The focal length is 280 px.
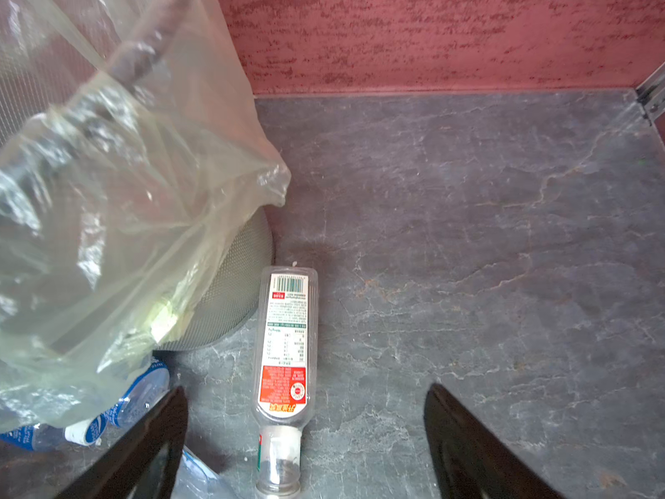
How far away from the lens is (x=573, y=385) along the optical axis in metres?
0.31

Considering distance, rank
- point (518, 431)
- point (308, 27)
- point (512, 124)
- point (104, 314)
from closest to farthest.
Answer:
point (104, 314), point (518, 431), point (308, 27), point (512, 124)

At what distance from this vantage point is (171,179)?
10.0 cm

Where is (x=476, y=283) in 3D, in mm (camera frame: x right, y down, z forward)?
(163, 37, 345)

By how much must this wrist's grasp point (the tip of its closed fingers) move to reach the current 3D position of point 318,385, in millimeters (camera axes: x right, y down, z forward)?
(-5, 89, 213)

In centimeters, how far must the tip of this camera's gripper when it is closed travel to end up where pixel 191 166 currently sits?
9.1

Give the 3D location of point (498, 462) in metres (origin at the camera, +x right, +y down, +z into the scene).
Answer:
(0.036, 0.043, 0.067)

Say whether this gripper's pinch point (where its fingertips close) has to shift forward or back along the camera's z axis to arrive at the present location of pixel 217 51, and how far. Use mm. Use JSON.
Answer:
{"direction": "forward", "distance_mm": 22}

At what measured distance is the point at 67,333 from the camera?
92 millimetres

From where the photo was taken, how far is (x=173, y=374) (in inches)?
12.31

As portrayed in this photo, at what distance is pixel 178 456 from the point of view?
3.41 inches

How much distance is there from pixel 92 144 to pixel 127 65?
2.7 cm

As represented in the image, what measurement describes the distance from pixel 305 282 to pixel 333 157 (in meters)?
0.21

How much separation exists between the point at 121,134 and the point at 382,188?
1.126ft

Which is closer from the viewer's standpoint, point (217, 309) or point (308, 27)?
point (217, 309)

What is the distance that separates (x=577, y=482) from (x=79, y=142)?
0.42 metres

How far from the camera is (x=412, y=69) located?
1.474 feet

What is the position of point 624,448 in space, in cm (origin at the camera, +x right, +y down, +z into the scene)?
(26.0, 16.7, 28.8)

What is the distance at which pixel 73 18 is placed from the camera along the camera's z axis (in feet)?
0.65

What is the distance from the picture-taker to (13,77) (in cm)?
20.6

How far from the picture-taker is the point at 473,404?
30.0 centimetres

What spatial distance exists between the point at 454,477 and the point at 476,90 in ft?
1.66

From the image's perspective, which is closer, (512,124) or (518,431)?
(518,431)

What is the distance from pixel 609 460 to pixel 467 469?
0.32 metres

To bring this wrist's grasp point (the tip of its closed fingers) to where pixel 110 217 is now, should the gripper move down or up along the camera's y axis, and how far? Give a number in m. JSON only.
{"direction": "up", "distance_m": 0.058}

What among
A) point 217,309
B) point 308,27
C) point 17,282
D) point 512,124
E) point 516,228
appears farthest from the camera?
point 512,124

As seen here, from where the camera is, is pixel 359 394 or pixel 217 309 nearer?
pixel 217 309
